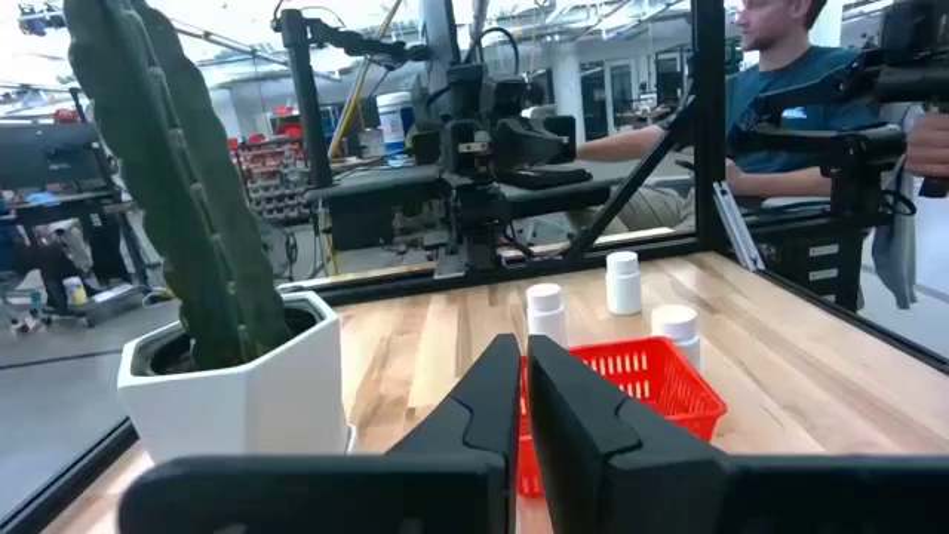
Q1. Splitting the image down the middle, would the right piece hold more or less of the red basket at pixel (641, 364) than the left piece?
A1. More.

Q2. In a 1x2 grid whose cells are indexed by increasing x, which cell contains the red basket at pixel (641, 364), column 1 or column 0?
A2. Column 1.

